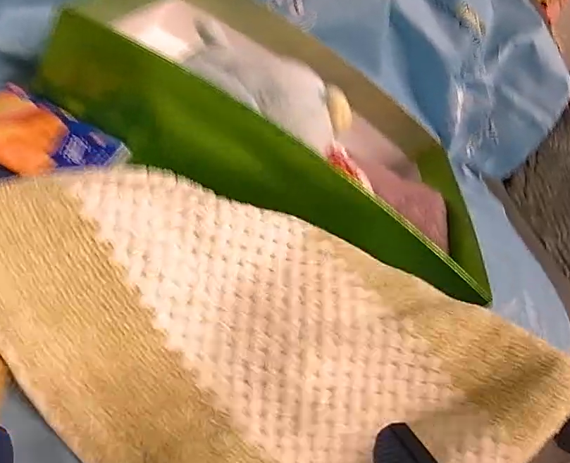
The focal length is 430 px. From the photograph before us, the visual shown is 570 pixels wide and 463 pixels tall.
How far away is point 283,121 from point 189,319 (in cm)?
10.4

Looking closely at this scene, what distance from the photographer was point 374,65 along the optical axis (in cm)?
51.1

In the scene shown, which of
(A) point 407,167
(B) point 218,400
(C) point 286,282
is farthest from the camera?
(A) point 407,167

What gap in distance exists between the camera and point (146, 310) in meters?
0.143

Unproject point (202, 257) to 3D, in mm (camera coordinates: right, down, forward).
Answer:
(-30, 10, 156)

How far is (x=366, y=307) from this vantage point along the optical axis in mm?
164

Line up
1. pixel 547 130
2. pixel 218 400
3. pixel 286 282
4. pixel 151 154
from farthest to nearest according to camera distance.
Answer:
1. pixel 547 130
2. pixel 151 154
3. pixel 286 282
4. pixel 218 400

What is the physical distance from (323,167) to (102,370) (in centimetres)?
12.7

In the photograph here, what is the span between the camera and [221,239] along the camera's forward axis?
16.0cm

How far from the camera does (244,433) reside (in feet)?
0.456

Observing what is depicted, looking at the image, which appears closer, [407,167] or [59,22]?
[59,22]

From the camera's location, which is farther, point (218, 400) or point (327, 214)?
point (327, 214)

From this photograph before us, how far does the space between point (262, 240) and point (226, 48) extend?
125mm

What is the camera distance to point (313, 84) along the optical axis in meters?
0.212

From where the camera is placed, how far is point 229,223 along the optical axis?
0.533ft

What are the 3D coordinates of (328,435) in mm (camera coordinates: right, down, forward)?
(18, 73, 144)

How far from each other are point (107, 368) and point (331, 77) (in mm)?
309

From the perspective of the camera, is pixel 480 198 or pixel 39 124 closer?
pixel 39 124

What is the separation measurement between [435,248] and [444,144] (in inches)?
24.21

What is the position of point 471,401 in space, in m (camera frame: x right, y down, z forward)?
(0.075, 0.061, 0.148)

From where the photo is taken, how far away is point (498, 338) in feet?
0.530

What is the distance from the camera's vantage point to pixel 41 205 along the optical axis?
0.436ft

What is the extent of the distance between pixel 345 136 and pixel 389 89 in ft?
0.836
